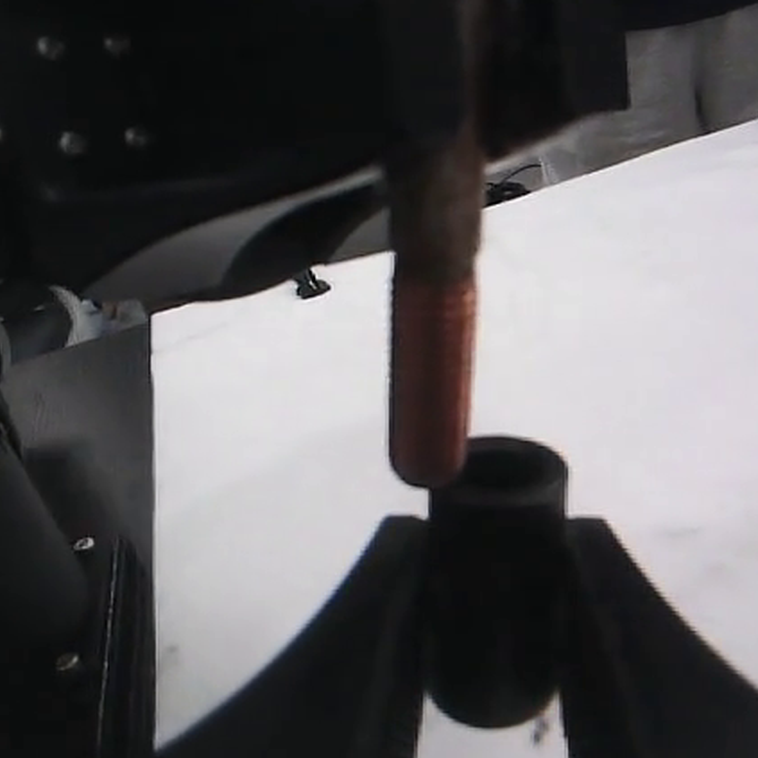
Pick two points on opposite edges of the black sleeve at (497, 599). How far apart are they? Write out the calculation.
True span ~ 3.6 cm
Edges: (497, 436), (497, 728)
Apparent span = 728 - 436 = 292 px
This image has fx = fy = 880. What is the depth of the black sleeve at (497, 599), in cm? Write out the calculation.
Distance from the camera = focal length * true span / apparent span = 880 * 3.6 / 292 = 10.8 cm
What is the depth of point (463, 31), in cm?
7.2
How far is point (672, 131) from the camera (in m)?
0.838
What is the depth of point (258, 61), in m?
0.085
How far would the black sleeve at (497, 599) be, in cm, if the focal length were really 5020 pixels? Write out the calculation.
Distance from the camera = focal length * true span / apparent span = 5020 * 3.6 / 292 = 61.9 cm
